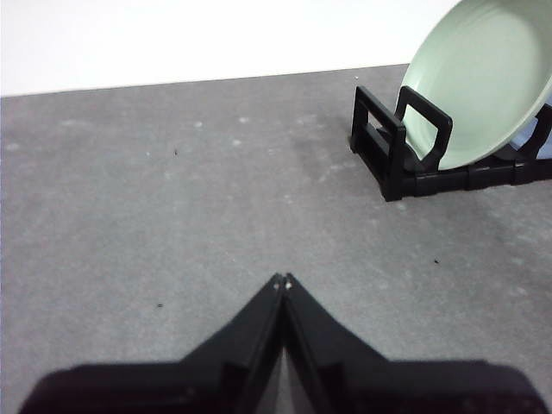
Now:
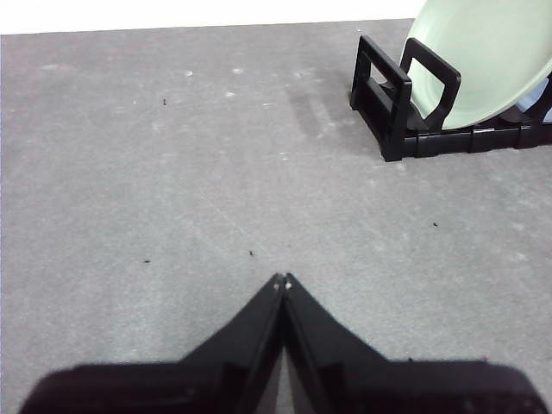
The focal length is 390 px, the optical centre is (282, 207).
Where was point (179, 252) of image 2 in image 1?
[191, 295]
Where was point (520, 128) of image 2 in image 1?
[514, 165]
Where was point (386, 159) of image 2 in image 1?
[387, 199]
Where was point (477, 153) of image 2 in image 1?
[474, 191]
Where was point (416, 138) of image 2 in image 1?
[414, 179]
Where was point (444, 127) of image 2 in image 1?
[440, 167]
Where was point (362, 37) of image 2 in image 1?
[358, 87]
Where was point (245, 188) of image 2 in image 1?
[252, 231]
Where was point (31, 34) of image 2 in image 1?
[51, 93]
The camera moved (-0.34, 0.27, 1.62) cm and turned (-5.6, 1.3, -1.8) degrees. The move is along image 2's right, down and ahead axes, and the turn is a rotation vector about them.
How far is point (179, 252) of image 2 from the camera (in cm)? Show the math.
Match in image 1: (191, 295)
Lens distortion: small
With the camera's turn undone = (191, 295) rotated by (5.6, -1.3, 1.8) degrees = (181, 253)
Parallax in x = 181 - 179 = 2 px, too small to triangulate
Depth ≈ 27.6 cm
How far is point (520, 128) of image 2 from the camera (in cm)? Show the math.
Match in image 1: (514, 165)
Lens distortion: small
With the camera's turn undone = (514, 165) rotated by (5.6, -1.3, 1.8) degrees = (507, 134)
Parallax in x = 507 - 520 = -13 px
Pixels from centre = 507 - 282 = 225 px
Depth = (focal length · move right - pixels from centre · move ahead) / parallax = (390 · (-0.34) - 225 · 1.62) / (-13) = (-132.6 - 364.5) / (-13) = -497.1 / (-13) = 38.2 cm
